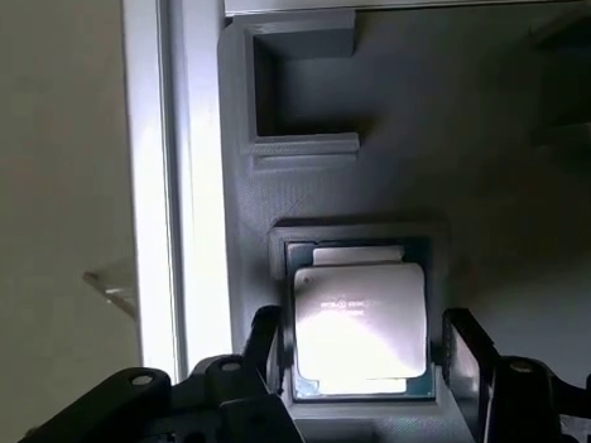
- Is the cpu at (360, 328) small enough across to fit a 9 centimetres opening?
- Yep.
- What's the range from the camera to the grey holder at (443, 150)? Tell me briefly.
- 16.9 centimetres.
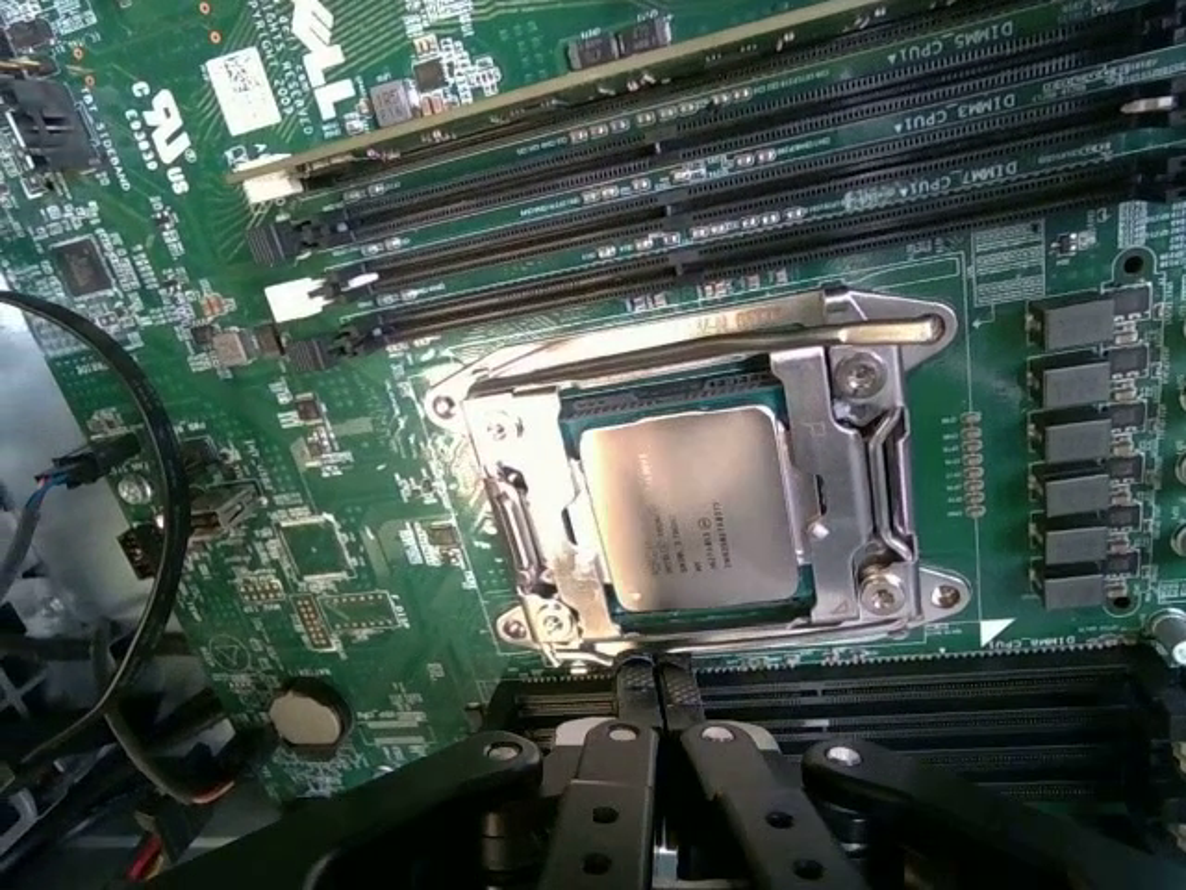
- What's the range from the camera to the cpu at (690, 503)? Tell me briefly.
- 14.4 centimetres.
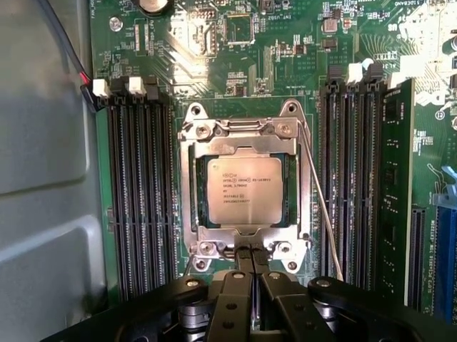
- What's the range from the camera to the cpu at (244, 188)? Tell me briefly.
- 16.2 centimetres.
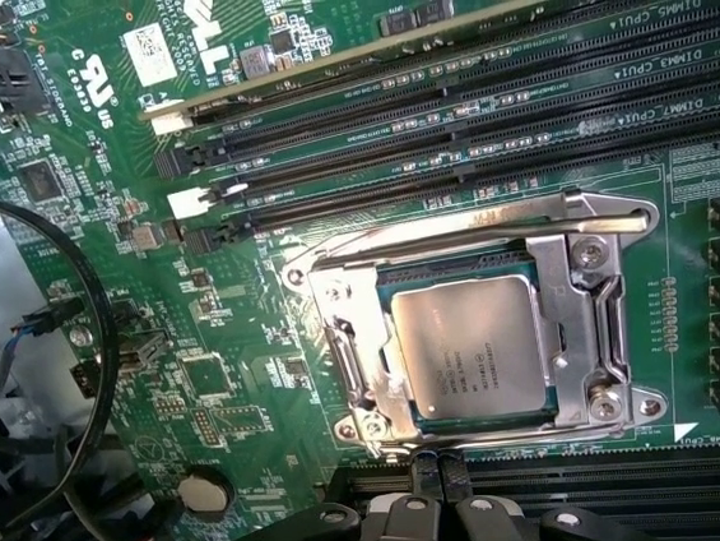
- What's the range from the camera to the green motherboard at (232, 370)? Tell me briefly.
- 17.1 centimetres.
